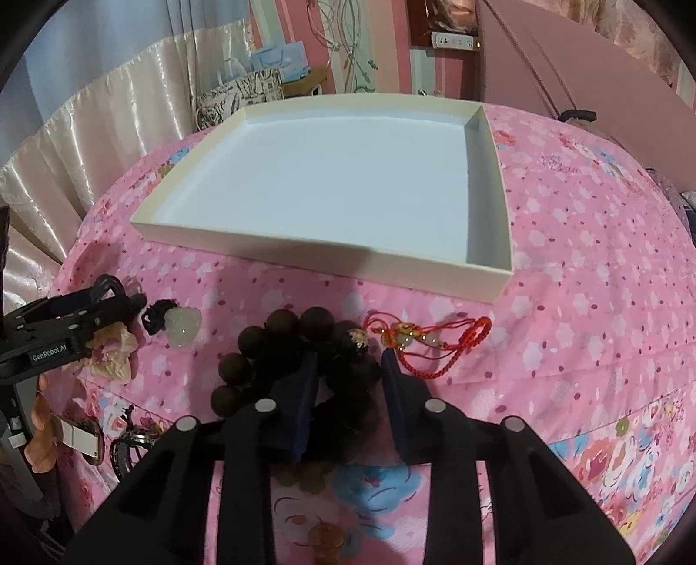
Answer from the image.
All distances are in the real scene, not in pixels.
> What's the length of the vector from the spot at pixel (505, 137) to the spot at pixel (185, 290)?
approximately 36 centimeters
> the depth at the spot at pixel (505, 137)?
approximately 24 centimeters
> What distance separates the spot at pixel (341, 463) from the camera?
approximately 11 centimeters
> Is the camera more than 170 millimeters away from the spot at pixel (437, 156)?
yes
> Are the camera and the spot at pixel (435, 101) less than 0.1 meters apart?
no
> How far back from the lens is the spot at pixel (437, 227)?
approximately 18 centimeters
